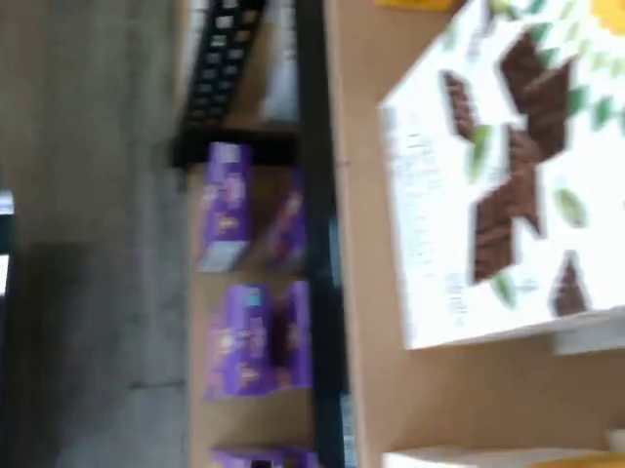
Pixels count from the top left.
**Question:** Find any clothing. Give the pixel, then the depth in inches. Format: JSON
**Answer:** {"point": null, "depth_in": null}

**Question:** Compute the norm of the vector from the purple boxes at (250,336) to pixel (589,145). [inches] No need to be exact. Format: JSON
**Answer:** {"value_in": 24}

